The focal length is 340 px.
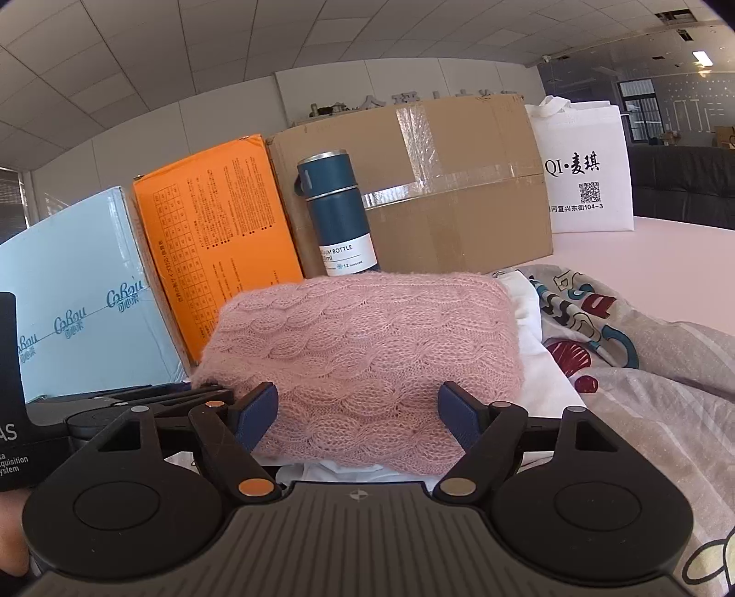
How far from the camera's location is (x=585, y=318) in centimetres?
21.7

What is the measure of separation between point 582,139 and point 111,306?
808 mm

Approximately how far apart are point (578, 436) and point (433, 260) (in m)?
0.448

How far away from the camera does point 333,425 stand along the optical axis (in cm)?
14.5

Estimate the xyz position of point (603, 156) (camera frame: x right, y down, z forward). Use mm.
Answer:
(474, -285, 480)

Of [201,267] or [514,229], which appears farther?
[514,229]

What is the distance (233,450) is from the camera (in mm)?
70

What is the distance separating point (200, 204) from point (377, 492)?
45.9 cm

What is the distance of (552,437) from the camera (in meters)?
0.079

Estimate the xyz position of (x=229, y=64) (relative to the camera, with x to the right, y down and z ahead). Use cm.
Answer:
(-134.2, -257.5, 282.1)

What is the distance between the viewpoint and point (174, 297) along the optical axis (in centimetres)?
44.6

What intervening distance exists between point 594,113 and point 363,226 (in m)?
0.506

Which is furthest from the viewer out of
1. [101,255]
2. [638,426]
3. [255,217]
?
[255,217]

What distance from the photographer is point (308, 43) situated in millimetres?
2879

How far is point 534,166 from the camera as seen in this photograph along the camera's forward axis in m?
0.477

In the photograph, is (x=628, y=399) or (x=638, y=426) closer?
(x=638, y=426)

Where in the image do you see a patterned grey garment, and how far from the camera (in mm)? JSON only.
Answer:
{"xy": [643, 349], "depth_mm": 165}

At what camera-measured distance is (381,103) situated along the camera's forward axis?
3.915 meters
